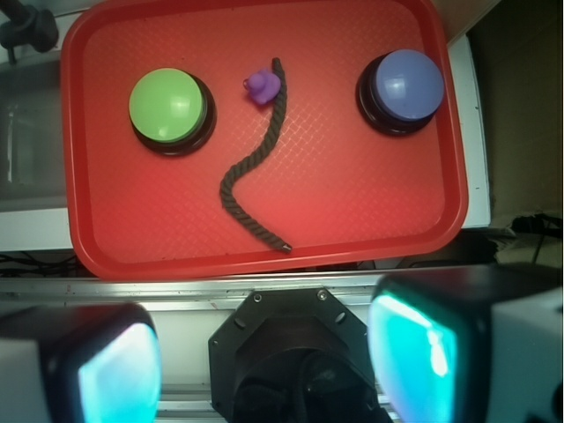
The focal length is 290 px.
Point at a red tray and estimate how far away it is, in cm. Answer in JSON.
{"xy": [370, 221], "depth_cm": 30.3}
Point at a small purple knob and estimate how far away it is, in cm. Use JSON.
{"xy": [263, 85], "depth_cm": 27.6}
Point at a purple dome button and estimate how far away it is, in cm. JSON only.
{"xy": [403, 85], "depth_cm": 27.3}
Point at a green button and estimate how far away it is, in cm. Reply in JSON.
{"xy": [167, 103], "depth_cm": 26.4}
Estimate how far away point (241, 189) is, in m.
0.30
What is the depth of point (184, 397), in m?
0.28
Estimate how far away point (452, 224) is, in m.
0.30
